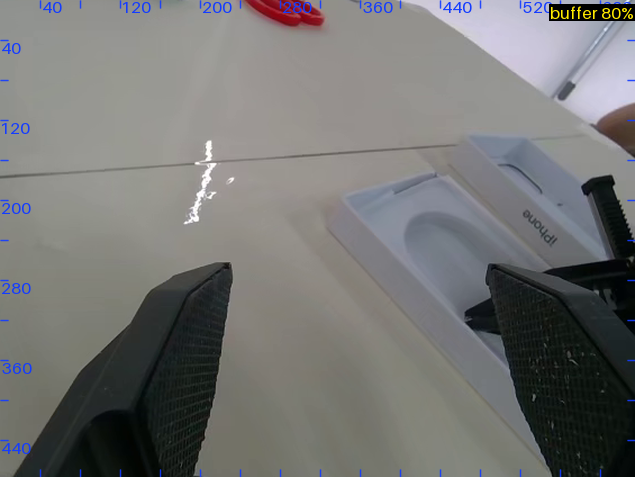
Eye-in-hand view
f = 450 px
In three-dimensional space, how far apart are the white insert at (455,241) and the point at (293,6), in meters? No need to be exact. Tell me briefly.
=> About 0.35 m apart.
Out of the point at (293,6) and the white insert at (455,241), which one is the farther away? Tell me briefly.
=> Probably the point at (293,6).
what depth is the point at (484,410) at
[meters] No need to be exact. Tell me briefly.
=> Approximately 0.19 m.
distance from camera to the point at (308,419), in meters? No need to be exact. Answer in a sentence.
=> It's about 0.15 m away.
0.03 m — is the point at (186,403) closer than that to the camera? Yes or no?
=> no
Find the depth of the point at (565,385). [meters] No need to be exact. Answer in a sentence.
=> That's 0.07 m.
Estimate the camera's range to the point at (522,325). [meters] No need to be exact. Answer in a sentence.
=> I'd estimate 0.09 m.
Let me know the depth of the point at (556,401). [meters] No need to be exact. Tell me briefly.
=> Looks like 0.07 m.
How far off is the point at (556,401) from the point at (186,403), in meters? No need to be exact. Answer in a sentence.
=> They're about 0.06 m apart.
